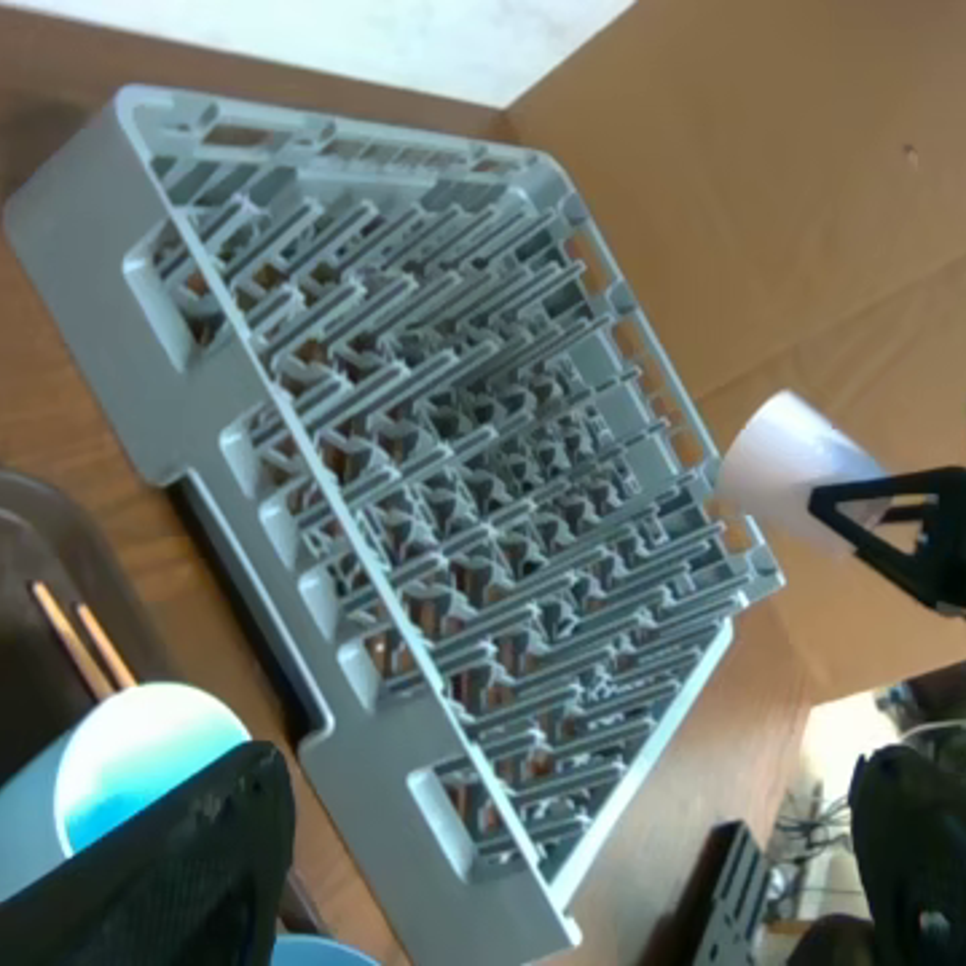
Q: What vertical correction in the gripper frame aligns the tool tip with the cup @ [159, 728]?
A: down 14.9 cm
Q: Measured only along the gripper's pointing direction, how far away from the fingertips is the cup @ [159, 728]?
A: 17.6 cm
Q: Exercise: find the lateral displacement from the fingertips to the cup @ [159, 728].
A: left 15.5 cm
